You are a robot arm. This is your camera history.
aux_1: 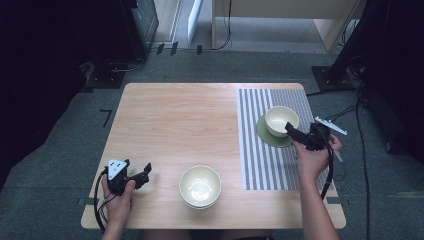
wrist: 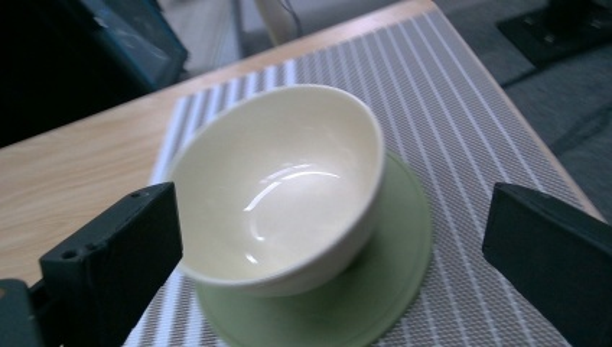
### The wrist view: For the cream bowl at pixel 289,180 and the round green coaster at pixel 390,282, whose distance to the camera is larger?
cream bowl

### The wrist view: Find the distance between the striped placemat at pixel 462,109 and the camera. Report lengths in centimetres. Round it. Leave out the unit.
23

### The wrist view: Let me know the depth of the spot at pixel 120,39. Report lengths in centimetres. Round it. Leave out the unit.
148

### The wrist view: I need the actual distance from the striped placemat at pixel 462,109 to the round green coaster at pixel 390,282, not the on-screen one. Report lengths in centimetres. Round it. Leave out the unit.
14

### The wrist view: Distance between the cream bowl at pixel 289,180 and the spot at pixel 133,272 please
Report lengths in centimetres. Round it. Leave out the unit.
16

